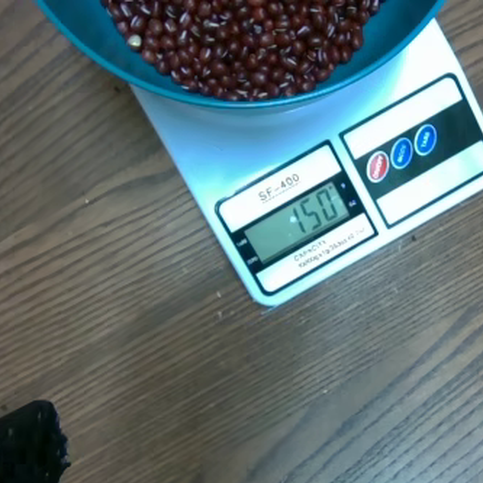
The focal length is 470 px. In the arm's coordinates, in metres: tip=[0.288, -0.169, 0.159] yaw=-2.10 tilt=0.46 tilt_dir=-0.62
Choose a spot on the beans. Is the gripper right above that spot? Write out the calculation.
Beans: at (250, 29)
Where the gripper would land: (280, 325)
Offset right in the image: about -0.015 m
Offset up in the image: about 0.134 m
Image right, in the arm's axes = (cos(yaw), sin(yaw)) = (cos(-2.10), sin(-2.10)) = (-0.505, -0.863)
Image up, in the arm's axes = (-sin(yaw), cos(yaw)) = (0.863, -0.505)
Move = offset right * image right + offset up * image up = -0.015 * (-0.505, -0.863) + 0.134 * (0.863, -0.505) = (0.123, -0.055) m
Goal = tip + move = (0.288, -0.169) + (0.123, -0.055) = (0.411, -0.224) m
Length of the move = sqrt(0.123^2 + (-0.055)^2) = 0.135 m
Lined up (within 0.02 m)? 0.135 >= 0.02, so no
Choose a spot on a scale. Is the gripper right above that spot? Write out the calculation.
Scale: at (438, 100)
Where the gripper would land: (280, 325)
Offset right in the image: about 0.079 m
Offset up in the image: about 0.118 m
Image right, in the arm's axes = (cos(yaw), sin(yaw)) = (cos(-2.10), sin(-2.10)) = (-0.505, -0.863)
Image up, in the arm's axes = (-sin(yaw), cos(yaw)) = (0.863, -0.505)
Move = offset right * image right + offset up * image up = 0.079 * (-0.505, -0.863) + 0.118 * (0.863, -0.505) = (0.062, -0.128) m
Goal = tip + move = (0.288, -0.169) + (0.062, -0.128) = (0.350, -0.297) m
Length of the move = sqrt(0.062^2 + (-0.128)^2) = 0.142 m
Lined up (within 0.02 m)? 0.142 >= 0.02, so no
